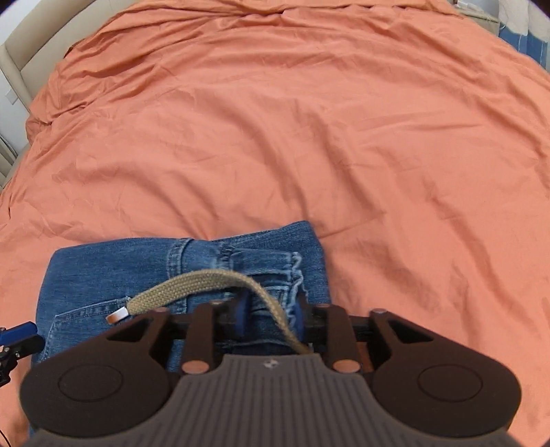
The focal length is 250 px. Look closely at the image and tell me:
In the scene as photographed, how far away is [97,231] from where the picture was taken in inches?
10.16

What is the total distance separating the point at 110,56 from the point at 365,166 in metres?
0.781

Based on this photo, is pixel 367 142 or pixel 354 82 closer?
pixel 367 142

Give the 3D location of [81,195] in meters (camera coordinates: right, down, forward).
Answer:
(-0.280, -0.058, 0.305)

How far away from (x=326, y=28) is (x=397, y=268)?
1.477 ft

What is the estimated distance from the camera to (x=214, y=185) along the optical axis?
0.232m

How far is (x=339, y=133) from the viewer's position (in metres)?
0.220

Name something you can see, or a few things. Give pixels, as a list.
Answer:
- olive drawstring (193, 281)

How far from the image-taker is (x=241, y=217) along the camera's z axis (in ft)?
0.684

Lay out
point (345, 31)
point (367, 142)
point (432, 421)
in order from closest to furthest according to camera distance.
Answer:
point (432, 421), point (367, 142), point (345, 31)

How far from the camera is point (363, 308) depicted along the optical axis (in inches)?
5.90

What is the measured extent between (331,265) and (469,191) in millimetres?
138

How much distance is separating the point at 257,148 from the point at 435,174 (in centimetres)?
16.8

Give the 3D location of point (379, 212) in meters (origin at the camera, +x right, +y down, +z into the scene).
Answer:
(0.081, -0.016, 0.176)

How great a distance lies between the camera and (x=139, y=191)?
26.3 centimetres

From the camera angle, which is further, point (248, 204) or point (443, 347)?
point (248, 204)

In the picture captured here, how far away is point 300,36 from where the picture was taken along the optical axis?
34.9 centimetres

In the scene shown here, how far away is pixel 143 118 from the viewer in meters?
0.347
